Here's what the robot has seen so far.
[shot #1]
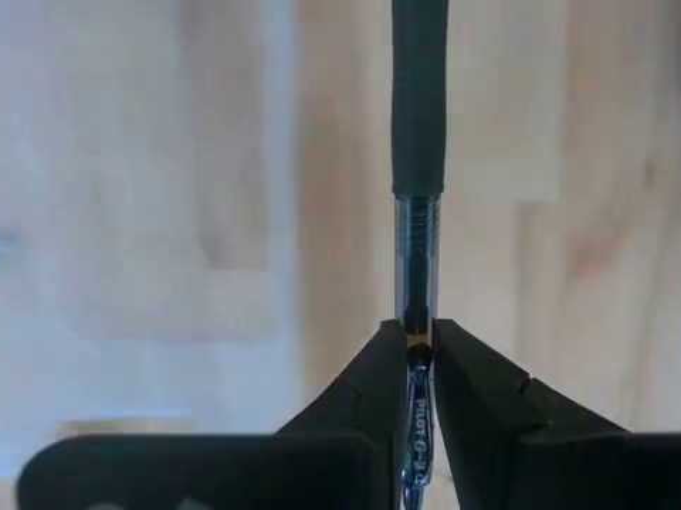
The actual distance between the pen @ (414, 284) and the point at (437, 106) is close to 3.8 cm.
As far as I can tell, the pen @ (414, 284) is 10.0 cm from the camera.
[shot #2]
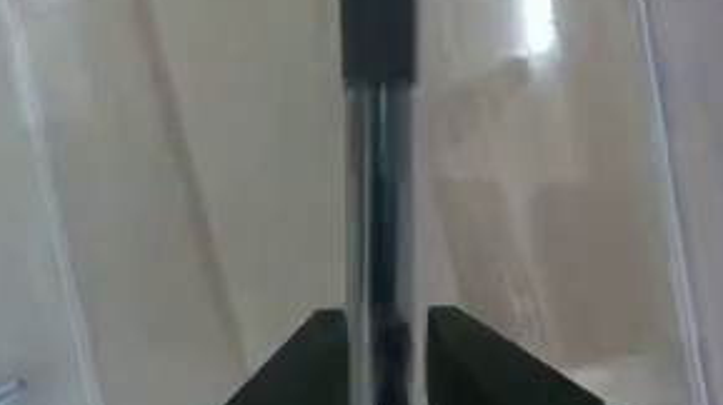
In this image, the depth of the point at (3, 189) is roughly 16.0 cm.
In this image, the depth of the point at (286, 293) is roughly 16.1 cm.
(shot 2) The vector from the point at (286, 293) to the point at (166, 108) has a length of 4.3 cm.
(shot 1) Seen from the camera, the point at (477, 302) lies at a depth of 23.9 cm.
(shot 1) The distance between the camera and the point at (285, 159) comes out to 22.7 cm.
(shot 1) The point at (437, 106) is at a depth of 9.5 cm.
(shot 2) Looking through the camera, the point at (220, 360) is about 16.3 cm away.
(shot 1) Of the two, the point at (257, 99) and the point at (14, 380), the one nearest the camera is the point at (257, 99).
